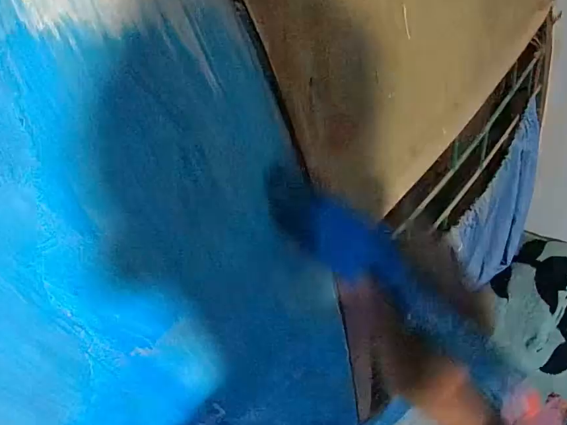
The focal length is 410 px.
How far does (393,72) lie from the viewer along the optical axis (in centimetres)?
36.8

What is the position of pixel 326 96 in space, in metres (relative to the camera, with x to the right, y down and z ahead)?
(0.039, -0.093, 0.321)

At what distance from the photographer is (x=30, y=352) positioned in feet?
0.821

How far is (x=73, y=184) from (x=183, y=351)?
229 mm

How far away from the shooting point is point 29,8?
152 millimetres

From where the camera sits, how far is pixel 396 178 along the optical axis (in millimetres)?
461

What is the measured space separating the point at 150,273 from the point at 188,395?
8.81 inches

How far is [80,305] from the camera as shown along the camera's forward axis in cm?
26.3

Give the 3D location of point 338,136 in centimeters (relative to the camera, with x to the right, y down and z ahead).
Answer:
(5.1, -6.6, 35.3)

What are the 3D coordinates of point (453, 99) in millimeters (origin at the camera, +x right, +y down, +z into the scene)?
(226, -142, 474)

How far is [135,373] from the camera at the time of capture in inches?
13.75

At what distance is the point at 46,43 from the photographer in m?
0.167

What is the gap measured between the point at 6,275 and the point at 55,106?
0.117 meters

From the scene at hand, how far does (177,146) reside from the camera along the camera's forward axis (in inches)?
9.97

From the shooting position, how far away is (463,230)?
740 mm
